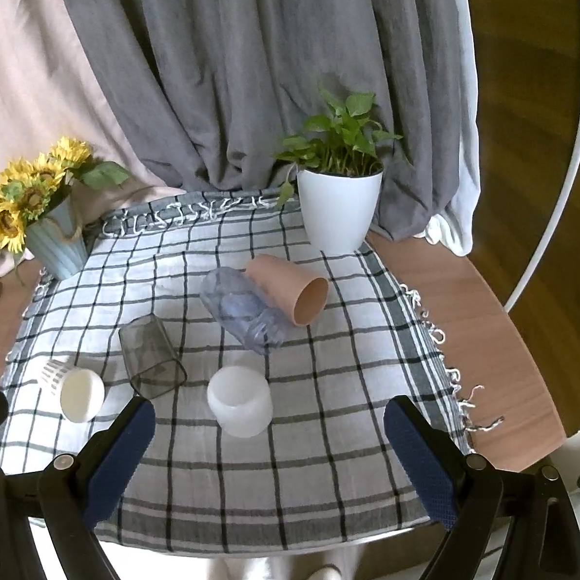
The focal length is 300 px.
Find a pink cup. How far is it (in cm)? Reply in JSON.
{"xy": [289, 288], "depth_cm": 36.8}
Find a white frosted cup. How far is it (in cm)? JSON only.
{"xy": [239, 408], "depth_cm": 27.1}
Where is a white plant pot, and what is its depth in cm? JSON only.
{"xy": [338, 211], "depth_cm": 43.3}
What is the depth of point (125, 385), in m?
0.361
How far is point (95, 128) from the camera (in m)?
0.437
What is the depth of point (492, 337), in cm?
37.0
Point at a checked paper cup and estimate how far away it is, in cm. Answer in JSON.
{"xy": [74, 387], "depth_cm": 30.0}
